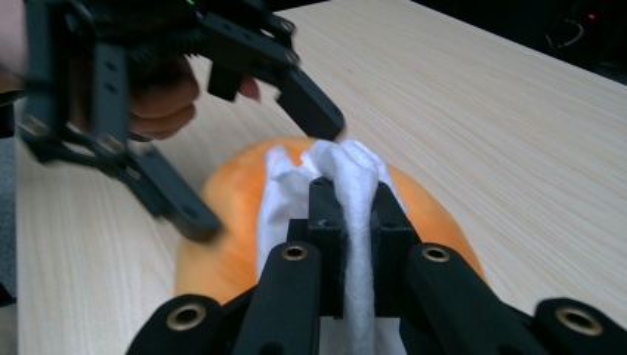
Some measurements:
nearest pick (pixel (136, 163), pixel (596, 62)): pixel (136, 163)
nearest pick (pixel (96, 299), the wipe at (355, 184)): the wipe at (355, 184)
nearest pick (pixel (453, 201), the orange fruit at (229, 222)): the orange fruit at (229, 222)
